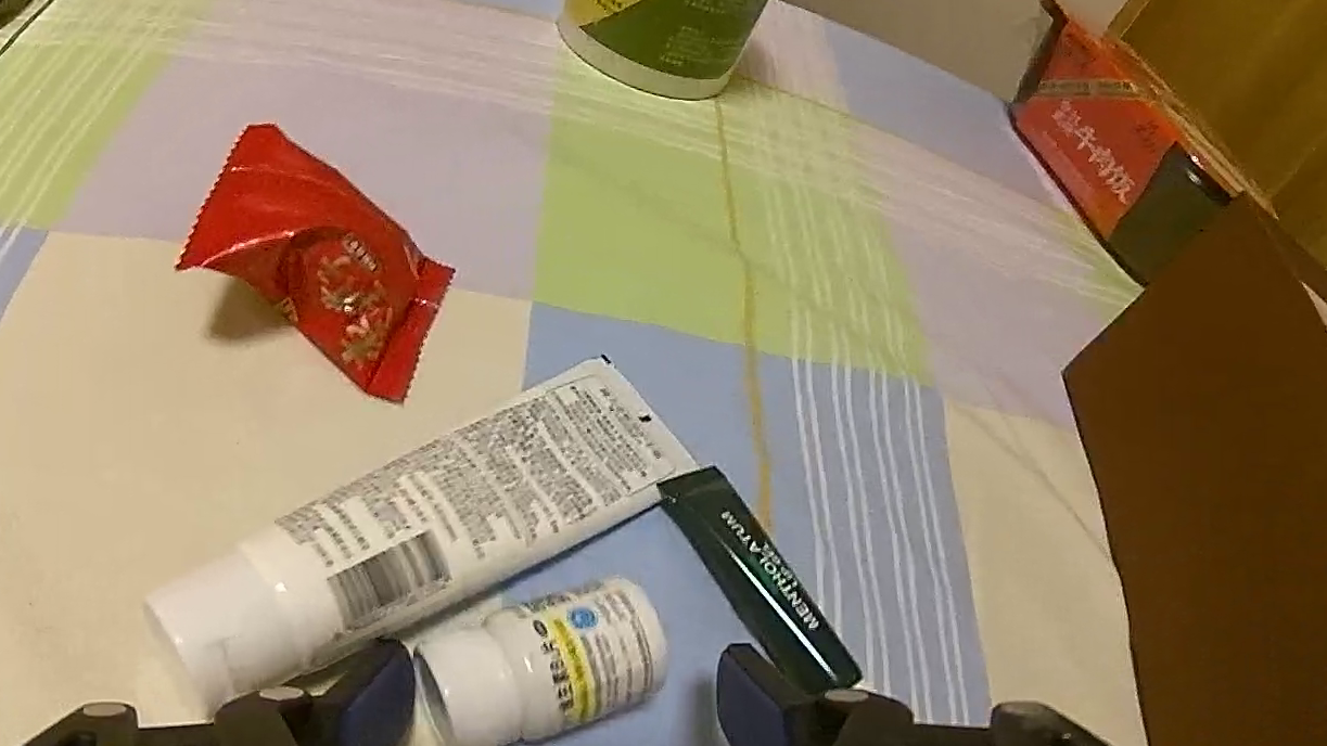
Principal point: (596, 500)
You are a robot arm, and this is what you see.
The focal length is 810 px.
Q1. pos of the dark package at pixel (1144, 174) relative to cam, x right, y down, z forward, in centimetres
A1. 30.7, -15.5, 33.4

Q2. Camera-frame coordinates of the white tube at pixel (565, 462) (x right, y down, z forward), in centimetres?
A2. -0.1, 0.0, 19.2

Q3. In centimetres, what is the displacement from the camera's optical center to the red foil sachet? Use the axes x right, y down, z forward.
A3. -6.7, -5.5, 17.3

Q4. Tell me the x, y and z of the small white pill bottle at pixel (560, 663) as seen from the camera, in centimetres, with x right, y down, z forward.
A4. -0.2, 3.8, 15.0

